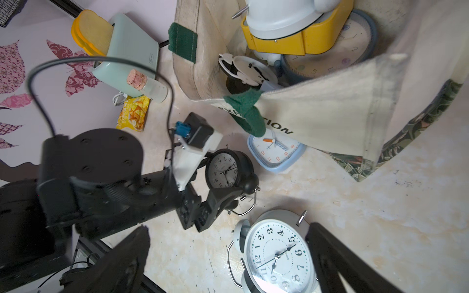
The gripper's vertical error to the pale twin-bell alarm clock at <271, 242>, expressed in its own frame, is 6.4in down.
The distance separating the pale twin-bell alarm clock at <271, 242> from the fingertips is 8.0in.
